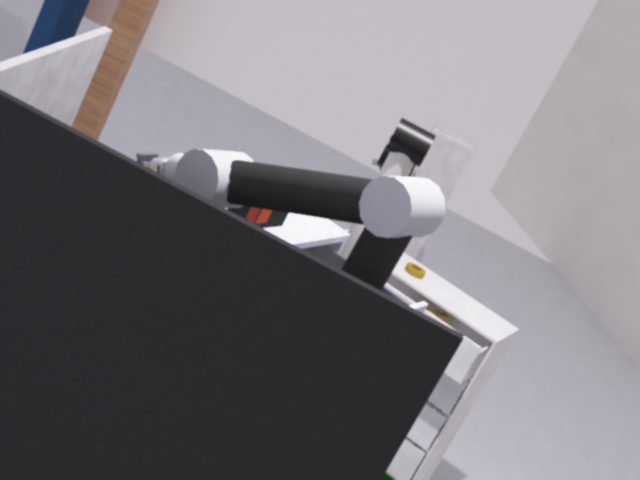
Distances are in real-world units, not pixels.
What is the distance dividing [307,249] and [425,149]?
328 mm

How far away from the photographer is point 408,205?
75.14 inches

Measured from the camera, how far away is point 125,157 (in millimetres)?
1902

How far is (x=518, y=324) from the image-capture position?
19.230ft

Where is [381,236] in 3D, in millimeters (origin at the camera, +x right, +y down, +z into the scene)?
(96, -5, 1937)

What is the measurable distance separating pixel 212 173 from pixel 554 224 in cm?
536.9

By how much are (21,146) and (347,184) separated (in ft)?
1.68

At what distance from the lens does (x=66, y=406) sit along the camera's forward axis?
2024mm

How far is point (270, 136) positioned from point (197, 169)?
4.71 metres

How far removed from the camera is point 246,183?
202.9 centimetres

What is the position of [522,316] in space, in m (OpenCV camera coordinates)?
(0.978, 0.369, 5.995)

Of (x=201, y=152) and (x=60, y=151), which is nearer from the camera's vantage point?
(x=60, y=151)

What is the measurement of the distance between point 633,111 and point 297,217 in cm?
462.0

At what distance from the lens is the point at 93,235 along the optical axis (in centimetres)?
193.3

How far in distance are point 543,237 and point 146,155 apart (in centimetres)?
521.8

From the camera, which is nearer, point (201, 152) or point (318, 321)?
point (318, 321)

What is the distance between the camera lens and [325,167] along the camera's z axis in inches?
263.34

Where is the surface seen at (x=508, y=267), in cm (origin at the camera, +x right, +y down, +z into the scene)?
(100.4, 14.7, 661.5)

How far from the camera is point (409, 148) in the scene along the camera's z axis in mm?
2631

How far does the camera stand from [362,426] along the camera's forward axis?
6.390 feet
